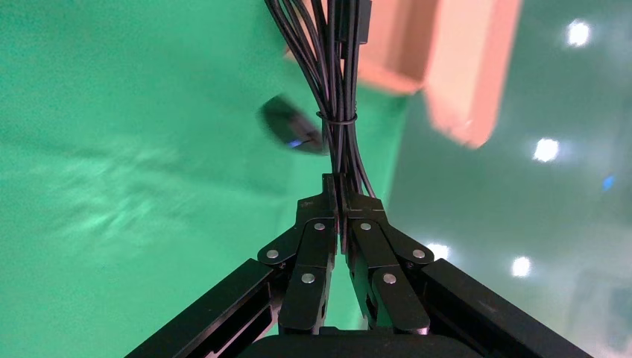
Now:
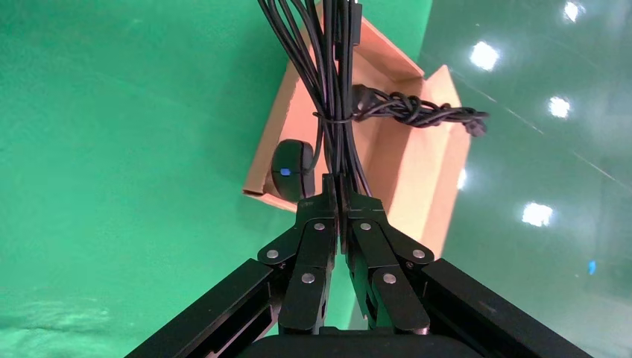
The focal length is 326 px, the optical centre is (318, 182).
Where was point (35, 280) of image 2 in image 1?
[110, 116]
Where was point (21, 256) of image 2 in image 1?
[95, 92]
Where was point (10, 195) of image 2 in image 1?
[76, 30]
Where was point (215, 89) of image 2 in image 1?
out of view
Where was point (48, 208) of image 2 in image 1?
[111, 46]
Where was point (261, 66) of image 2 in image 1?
out of view
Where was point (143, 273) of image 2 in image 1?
[204, 117]
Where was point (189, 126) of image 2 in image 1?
out of view
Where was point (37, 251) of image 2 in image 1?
[108, 88]
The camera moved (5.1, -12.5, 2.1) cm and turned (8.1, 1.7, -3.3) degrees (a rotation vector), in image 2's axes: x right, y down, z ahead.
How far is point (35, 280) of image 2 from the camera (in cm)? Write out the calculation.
In image 1: (110, 116)
Lens distortion: small
Corrected for the turn = (110, 116) rotated by (-8.1, -1.7, 3.3) degrees = (104, 150)
Shift in y = 150 − 280 = -130 px
Pixels from centre = 150 − 182 = -32 px
Depth = (focal length × move down − pixels from centre × move ahead) ÷ shift = (326 × (-12.5) − (-32) × 2.1) ÷ (-130) = (-4075 − (-67.2)) ÷ (-130) = -4007.8 ÷ (-130) = 30.8 cm
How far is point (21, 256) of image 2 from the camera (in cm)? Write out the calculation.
In image 1: (95, 92)
Lens distortion: small
Corrected for the turn = (95, 92) rotated by (-8.1, -1.7, 3.3) degrees = (92, 126)
Shift in y = 126 − 256 = -130 px
Pixels from centre = 126 − 182 = -56 px
Depth = (focal length × move down − pixels from centre × move ahead) ÷ shift = (326 × (-12.5) − (-56) × 2.1) ÷ (-130) = (-4075 − (-117.6)) ÷ (-130) = -3957.4 ÷ (-130) = 30.4 cm
